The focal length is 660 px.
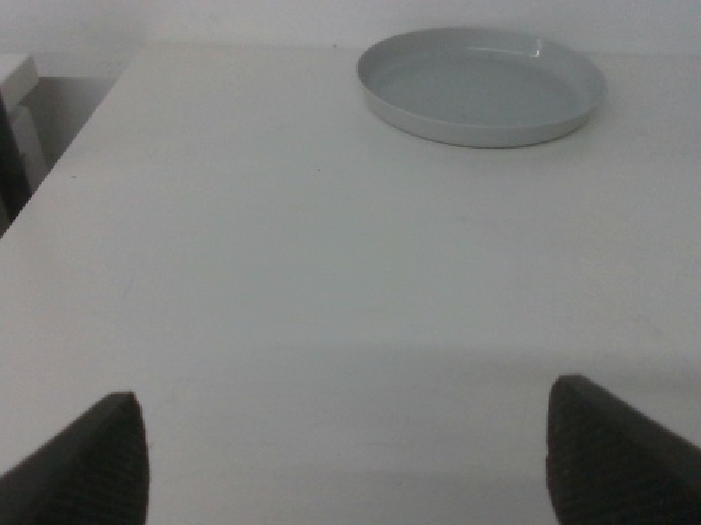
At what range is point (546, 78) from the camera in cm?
54.2

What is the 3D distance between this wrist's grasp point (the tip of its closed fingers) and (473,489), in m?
0.148

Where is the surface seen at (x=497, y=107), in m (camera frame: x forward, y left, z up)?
(0.502, -0.110, 0.117)

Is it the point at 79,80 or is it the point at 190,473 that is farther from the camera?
the point at 79,80

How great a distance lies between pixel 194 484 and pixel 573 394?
0.182 m

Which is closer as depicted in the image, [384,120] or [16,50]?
[384,120]

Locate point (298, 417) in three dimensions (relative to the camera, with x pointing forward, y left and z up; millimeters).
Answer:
(274, 22, -65)

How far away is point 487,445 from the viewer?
0.264 metres

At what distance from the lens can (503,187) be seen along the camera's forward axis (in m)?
0.418

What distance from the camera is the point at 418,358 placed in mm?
301

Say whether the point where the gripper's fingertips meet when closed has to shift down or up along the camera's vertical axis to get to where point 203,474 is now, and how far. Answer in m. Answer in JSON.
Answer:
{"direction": "down", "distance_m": 0.052}

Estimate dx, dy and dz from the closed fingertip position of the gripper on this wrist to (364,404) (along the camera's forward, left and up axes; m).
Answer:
(0.161, -0.004, -0.031)

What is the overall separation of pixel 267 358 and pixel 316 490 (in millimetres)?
73

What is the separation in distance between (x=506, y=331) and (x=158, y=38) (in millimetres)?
451

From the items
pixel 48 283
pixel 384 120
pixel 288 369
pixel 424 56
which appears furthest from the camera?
pixel 424 56

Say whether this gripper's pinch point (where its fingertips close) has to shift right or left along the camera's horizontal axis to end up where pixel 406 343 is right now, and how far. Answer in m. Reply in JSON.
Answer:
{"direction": "right", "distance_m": 0.025}

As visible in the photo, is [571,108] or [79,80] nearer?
[571,108]

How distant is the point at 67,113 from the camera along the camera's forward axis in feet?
2.148

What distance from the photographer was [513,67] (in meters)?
0.558

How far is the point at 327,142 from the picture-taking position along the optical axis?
46.6 cm

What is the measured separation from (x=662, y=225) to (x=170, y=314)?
27.9 centimetres

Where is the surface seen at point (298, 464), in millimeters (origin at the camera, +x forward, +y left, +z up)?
(257, 20, -79)

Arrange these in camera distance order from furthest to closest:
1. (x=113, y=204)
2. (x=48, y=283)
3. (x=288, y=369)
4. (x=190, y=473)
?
(x=113, y=204)
(x=48, y=283)
(x=288, y=369)
(x=190, y=473)

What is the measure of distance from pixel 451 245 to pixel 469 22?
11.38 inches

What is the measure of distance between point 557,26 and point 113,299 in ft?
1.444

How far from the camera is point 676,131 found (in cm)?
47.8

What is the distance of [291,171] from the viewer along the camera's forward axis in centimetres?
43.4
